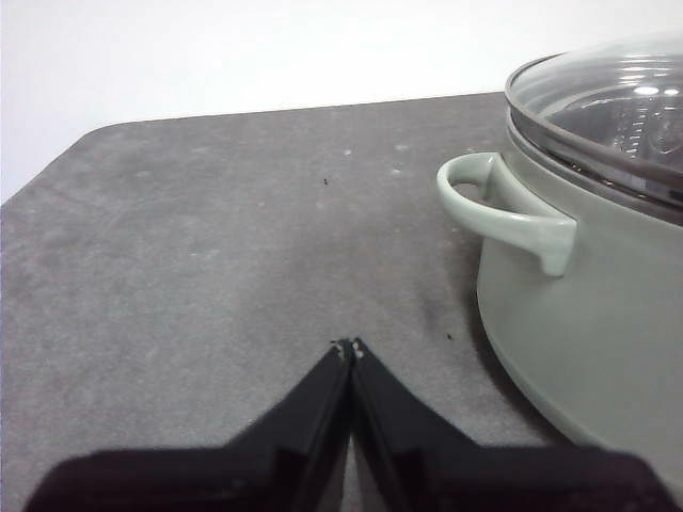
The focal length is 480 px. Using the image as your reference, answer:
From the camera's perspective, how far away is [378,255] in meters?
0.392

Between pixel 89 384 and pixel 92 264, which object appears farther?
pixel 92 264

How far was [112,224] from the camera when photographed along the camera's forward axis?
1.535ft

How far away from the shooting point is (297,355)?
30.4 cm

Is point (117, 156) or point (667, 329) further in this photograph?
point (117, 156)

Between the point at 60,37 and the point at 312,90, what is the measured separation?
1.169 ft

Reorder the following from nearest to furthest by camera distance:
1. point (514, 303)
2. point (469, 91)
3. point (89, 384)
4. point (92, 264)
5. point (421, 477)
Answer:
point (421, 477), point (514, 303), point (89, 384), point (92, 264), point (469, 91)

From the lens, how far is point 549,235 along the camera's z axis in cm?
18.0

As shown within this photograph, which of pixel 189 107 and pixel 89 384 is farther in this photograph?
pixel 189 107

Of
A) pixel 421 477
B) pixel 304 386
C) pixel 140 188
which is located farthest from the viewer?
pixel 140 188

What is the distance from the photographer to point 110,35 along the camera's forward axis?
68.1 cm

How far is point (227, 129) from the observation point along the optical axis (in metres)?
0.693

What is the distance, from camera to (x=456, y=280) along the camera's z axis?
0.358 m

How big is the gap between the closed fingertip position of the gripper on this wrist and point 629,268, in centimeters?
10.3

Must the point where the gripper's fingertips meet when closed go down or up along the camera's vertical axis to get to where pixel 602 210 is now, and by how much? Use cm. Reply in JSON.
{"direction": "up", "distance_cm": 4.3}

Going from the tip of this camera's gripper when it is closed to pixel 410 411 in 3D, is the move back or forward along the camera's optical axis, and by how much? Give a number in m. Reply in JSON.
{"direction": "back", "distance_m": 0.043}

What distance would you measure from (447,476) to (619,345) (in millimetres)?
153

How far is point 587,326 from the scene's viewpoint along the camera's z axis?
189 mm

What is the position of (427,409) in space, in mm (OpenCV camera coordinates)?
(15, 29, 92)

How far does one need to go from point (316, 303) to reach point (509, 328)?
5.83 inches

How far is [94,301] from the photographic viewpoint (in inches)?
14.39

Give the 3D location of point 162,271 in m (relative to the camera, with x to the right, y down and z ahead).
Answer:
(-0.151, 0.012, 0.394)

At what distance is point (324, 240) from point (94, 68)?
51.8cm

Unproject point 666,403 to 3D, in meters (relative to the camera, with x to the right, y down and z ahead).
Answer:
(0.112, 0.052, 0.171)

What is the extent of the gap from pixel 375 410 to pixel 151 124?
756mm

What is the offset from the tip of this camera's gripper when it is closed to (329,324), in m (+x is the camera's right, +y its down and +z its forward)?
(-0.014, 0.019, 0.193)

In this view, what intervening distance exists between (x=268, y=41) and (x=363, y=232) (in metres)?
0.418
